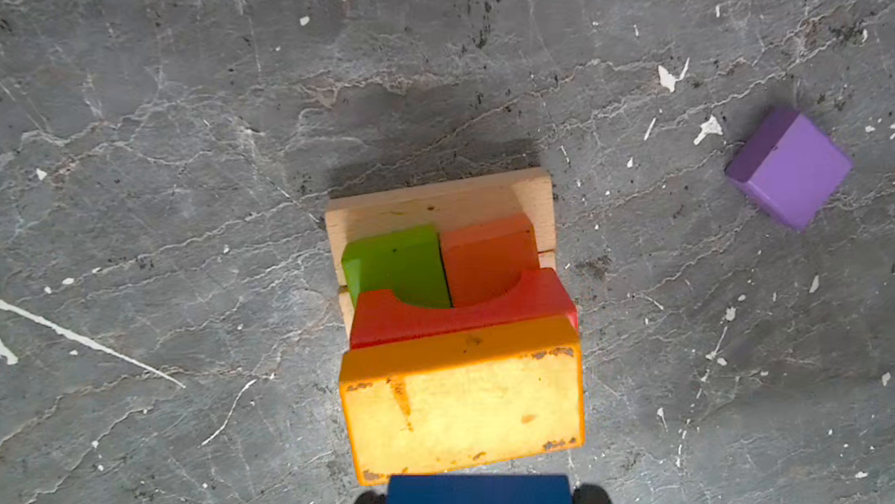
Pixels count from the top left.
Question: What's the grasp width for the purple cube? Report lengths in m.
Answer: 0.034 m.

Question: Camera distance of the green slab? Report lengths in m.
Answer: 0.168 m.

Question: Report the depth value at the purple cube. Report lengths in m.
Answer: 0.192 m.

